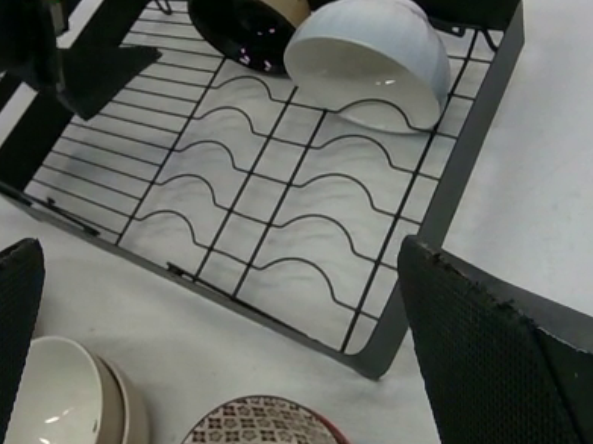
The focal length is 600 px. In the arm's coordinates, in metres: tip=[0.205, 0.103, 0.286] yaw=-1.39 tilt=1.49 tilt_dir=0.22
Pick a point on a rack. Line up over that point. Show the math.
Rack: pixel (442, 191)
Spot straight below the gripper: (424, 438)
Error right in the image ≈ 0.044 m
Error up in the image ≈ 0.126 m
Image right, in the arm's axes = (cos(yaw), sin(yaw)) = (cos(-1.39), sin(-1.39)) = (0.180, -0.984)
Image up, in the arm's axes = (-sin(yaw), cos(yaw)) = (0.984, 0.180)
Move = error right * image right + error up * image up = 0.044 * (0.180, -0.984) + 0.126 * (0.984, 0.180) = (0.132, -0.021) m
Goal = tip + move = (0.205, 0.103) + (0.132, -0.021) = (0.337, 0.082) m
Length of the move = sqrt(0.132^2 + (-0.021)^2) = 0.134 m
Lined up to begin with (within 0.02 m)? 0.134 >= 0.02, so no
